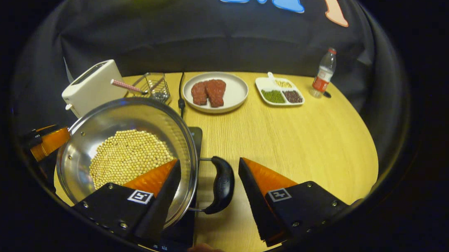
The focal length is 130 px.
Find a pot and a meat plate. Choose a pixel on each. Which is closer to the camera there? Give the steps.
Pot: pixel (132, 113), depth ≈ 23.8 cm
Meat plate: pixel (237, 89), depth ≈ 43.7 cm
Depths: 23.8 < 43.7
Closer to the camera: pot
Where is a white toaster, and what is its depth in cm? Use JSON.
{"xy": [95, 87], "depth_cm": 27.2}
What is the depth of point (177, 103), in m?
0.403
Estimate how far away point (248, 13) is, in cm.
35.3
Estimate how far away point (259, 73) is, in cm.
54.0
